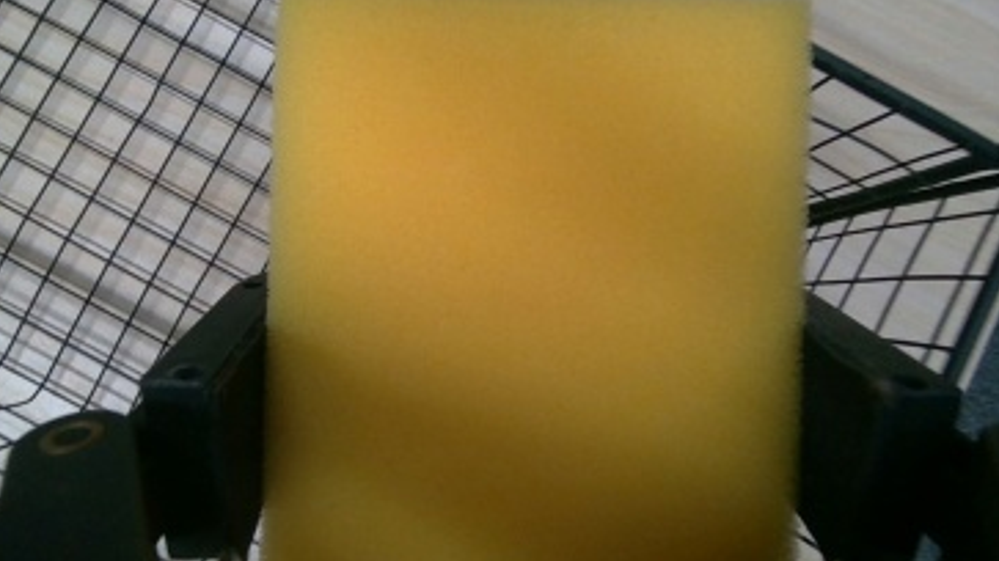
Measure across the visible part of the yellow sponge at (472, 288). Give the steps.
True size ≈ 6.5 cm
Edges: (272, 282), (800, 299)
Size in pixels = √((800 - 272)² + (299 - 282)²) = 528 px
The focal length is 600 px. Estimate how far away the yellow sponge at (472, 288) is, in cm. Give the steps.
Depth = focal length × true size / size in pixels = 600 × 6.5 / 528 = 7.4 cm
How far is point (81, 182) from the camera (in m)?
0.172
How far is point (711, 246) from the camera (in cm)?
7.2
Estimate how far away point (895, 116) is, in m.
0.179
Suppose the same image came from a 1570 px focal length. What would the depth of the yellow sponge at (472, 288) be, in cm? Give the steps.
Depth = focal length × true size / size in pixels = 1570 × 6.5 / 528 = 19.3 cm
